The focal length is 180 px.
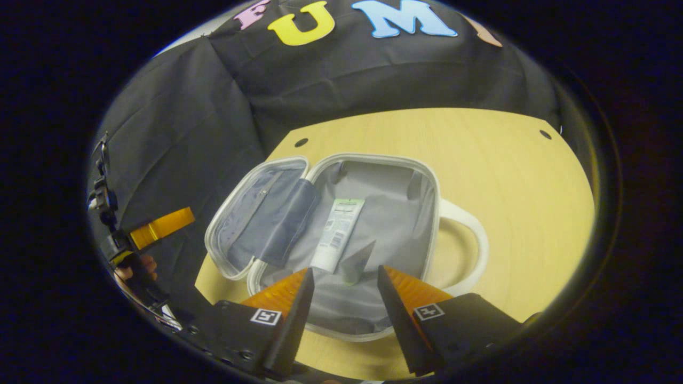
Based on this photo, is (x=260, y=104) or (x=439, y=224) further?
(x=260, y=104)

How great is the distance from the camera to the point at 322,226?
27.4cm

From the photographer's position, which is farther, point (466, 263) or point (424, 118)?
point (424, 118)

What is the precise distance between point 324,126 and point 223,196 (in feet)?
2.55

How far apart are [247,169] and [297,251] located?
0.77 m

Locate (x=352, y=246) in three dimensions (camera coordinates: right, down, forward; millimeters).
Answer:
(13, 86, 249)

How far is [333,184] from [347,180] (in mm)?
28

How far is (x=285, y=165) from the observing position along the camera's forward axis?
0.37 m

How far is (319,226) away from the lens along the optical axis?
274mm

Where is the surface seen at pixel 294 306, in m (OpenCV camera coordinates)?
(-0.029, 0.075, 0.078)

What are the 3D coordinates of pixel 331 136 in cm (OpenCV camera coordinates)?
(-3.8, -21.2, 49.6)

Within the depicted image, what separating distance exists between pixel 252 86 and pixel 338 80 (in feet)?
1.56

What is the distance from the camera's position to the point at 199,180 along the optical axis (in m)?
0.73

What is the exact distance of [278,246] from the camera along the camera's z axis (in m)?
0.23

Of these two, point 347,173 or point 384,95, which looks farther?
point 384,95

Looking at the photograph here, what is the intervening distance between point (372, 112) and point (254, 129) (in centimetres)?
60.4

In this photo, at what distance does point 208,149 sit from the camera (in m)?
0.66

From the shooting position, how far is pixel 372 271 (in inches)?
8.49

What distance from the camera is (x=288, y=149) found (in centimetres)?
54.2

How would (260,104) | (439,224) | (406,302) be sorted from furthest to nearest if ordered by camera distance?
(260,104) > (439,224) > (406,302)

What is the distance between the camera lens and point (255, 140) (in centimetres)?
75.2

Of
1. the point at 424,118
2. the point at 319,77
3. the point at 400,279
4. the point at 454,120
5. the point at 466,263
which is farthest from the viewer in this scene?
the point at 319,77

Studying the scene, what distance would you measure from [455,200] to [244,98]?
3.404 feet
